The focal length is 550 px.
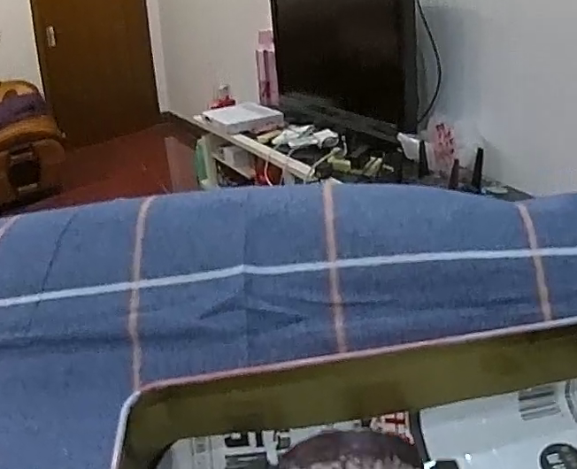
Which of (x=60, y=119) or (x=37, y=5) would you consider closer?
(x=37, y=5)

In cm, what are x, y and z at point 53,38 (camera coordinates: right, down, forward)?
(-181.3, -157.1, 373.1)

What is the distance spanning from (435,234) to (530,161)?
1197 mm

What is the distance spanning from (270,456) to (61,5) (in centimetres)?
433.6

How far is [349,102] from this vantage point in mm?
1701

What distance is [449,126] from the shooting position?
1.47 meters

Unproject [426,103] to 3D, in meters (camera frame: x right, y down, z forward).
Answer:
(0.400, -0.405, 1.566)

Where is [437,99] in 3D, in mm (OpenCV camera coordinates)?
(427, -411, 1535)

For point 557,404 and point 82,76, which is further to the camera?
point 82,76

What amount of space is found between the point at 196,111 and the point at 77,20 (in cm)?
131.0

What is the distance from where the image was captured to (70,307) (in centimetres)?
23.9

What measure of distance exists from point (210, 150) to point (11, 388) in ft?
7.21

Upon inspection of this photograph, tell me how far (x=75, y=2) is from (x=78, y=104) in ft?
2.73

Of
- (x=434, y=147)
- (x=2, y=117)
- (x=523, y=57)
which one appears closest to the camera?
(x=523, y=57)

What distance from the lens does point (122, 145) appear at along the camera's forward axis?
158.80 inches

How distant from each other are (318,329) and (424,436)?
0.06 meters

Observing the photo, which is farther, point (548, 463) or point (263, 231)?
point (263, 231)

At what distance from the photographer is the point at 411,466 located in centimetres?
9.8

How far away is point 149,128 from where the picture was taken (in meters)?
4.37

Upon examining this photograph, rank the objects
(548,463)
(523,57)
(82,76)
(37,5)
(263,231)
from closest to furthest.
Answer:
(548,463) < (263,231) < (523,57) < (37,5) < (82,76)

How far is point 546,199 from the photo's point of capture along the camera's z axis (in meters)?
0.25

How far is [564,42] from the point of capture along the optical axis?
1093 millimetres

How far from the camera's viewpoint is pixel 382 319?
22.1 cm
